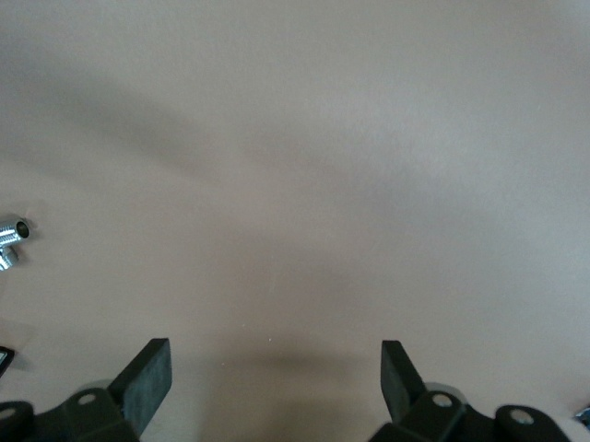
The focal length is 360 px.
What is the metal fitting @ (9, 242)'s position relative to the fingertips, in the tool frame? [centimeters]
22.1 centimetres left; 3.7 centimetres up; 12.3 centimetres forward
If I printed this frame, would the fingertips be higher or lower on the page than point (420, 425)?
higher
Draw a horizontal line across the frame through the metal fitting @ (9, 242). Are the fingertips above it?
no
